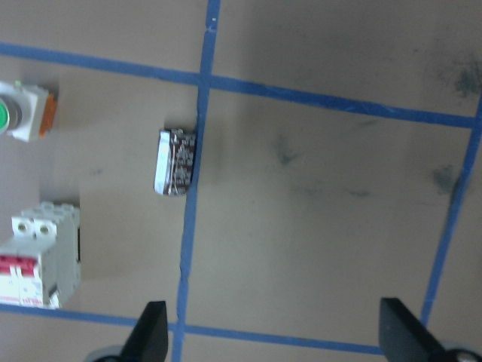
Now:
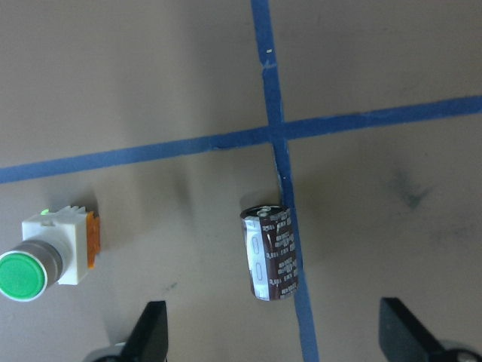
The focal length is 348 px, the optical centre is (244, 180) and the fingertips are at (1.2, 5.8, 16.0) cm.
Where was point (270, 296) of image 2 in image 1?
[164, 191]
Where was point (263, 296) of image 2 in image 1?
[159, 190]
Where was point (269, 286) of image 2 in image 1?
[165, 184]
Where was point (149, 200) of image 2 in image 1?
[98, 101]
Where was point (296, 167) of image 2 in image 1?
[210, 109]
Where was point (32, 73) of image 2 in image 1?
out of view
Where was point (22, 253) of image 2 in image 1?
out of view
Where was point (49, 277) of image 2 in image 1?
[10, 122]
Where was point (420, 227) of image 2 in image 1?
[285, 180]
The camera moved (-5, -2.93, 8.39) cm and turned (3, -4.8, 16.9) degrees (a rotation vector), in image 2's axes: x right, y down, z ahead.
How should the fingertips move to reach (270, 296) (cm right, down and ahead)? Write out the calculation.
Match in image 1: (164, 191)
Lens distortion: small
Corrected for the turn = (164, 191) rotated by (-3, 4.8, -16.9) degrees = (203, 227)
Disparity in y = 227 − 296 = -69 px
Pixels from centre = 227 − 180 = 47 px
Depth = (focal length × move down − pixels from centre × move ahead) / disparity = (348 × (-2.93) − 47 × 8.39) / (-69) = (-1019.64 − 394.33) / (-69) = -1413.97 / (-69) = 20.5 cm
Right of the camera = (x − centre x) × depth / focal length = (270 − 244) × 20.5 / 348 = 1.5 cm
Down from the camera = (y − centre y) × depth / focal length = (296 − 180) × 20.5 / 348 = 6.8 cm
Offset = (right, down, depth) − fingertips = (1.5, 6.8, 20.5) − (1.2, 5.8, 16.0) = (0.3, 1.0, 4.5) cm
Between the fingers? no
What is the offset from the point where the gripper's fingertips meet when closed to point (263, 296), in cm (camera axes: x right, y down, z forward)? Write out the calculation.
Match in image 1: (159, 190)
Lens distortion: small
Corrected for the turn = (159, 190) rotated by (-3, 4.8, -16.9) degrees = (198, 228)
Disparity in y = 228 − 296 = -68 px
Pixels from centre = 228 − 180 = 48 px
Depth = (focal length × move down − pixels from centre × move ahead) / disparity = (348 × (-2.93) − 48 × 8.39) / (-68) = (-1019.64 − 402.72) / (-68) = -1422.36 / (-68) = 20.9 cm
Right of the camera = (x − centre x) × depth / focal length = (263 − 244) × 20.9 / 348 = 1.1 cm
Down from the camera = (y − centre y) × depth / focal length = (296 − 180) × 20.9 / 348 = 7.0 cm
Offset = (right, down, depth) − fingertips = (1.1, 7.0, 20.9) − (1.2, 5.8, 16.0) = (-0.1, 1.2, 4.9) cm
Between the fingers? no
